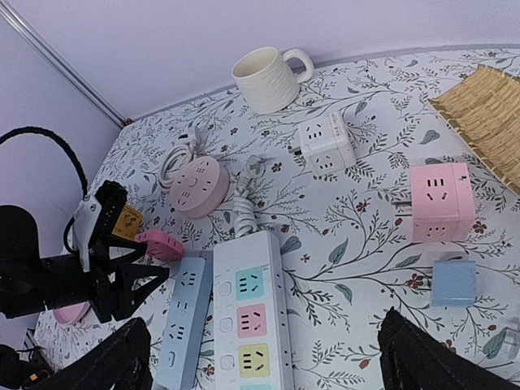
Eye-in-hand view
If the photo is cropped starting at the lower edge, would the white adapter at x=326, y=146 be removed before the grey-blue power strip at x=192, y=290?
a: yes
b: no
b: no
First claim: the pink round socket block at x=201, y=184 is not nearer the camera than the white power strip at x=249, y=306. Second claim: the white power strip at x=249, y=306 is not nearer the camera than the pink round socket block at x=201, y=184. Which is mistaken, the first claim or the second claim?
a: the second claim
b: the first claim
a: the second claim
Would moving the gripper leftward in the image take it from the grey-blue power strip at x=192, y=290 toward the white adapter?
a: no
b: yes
a: no
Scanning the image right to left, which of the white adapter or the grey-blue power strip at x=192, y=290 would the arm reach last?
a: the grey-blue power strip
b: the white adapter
a: the grey-blue power strip
